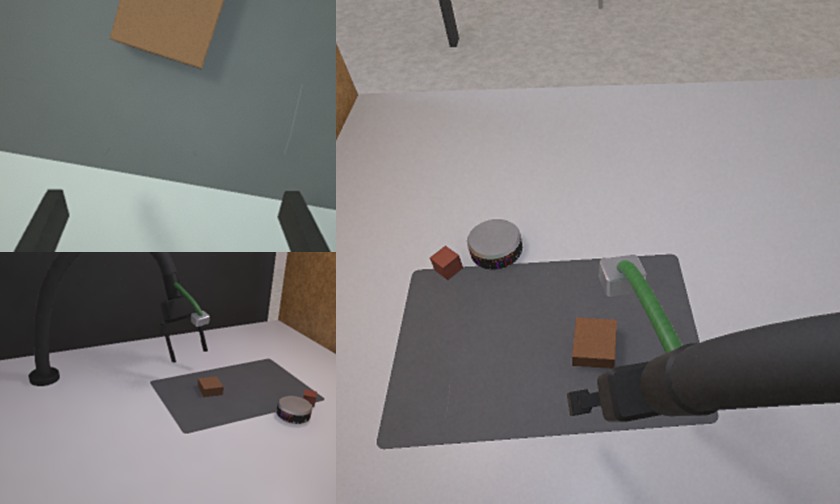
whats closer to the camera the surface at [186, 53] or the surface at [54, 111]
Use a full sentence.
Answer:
In the depth comparison of the surface at [186, 53] and the surface at [54, 111], the closer one is the surface at [186, 53].
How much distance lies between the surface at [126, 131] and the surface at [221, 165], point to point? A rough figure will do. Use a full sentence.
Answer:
In the real scene, the surface at [126, 131] and the surface at [221, 165] are separated by 72 mm, point to point.
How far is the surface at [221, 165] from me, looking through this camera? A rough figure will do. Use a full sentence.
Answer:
Looking through the camera, the surface at [221, 165] is about 201 mm away.
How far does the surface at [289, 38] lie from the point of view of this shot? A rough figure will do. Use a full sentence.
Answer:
Measured from the camera, the surface at [289, 38] is 181 mm away.
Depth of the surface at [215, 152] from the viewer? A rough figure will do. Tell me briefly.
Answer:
The surface at [215, 152] sits 200 mm from the camera.
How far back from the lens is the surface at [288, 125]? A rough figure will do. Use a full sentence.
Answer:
In this image, the depth of the surface at [288, 125] is roughly 191 mm.
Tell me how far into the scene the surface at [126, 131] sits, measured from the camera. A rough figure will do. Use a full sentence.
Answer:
The estimated depth of the surface at [126, 131] from the camera is 204 mm.
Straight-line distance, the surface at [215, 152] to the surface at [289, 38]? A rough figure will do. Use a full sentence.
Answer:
Taking depth into account, the surface at [215, 152] and the surface at [289, 38] are 89 mm apart.
